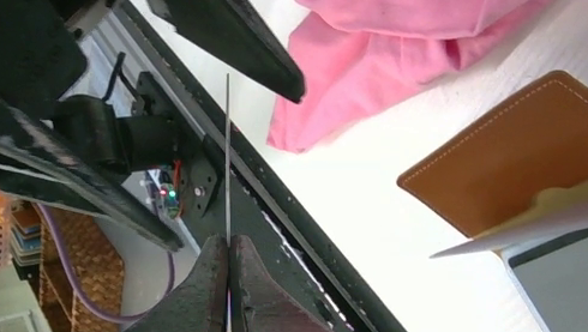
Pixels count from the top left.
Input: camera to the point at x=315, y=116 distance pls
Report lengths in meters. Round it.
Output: 0.40 meters
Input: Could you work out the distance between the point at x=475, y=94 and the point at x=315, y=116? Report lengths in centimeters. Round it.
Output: 12 centimeters
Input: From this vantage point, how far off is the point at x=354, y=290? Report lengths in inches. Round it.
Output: 17 inches
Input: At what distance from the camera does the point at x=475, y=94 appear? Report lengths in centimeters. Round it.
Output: 32 centimeters
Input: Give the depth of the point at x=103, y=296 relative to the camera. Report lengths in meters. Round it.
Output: 0.73 meters
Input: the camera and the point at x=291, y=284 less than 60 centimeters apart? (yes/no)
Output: yes
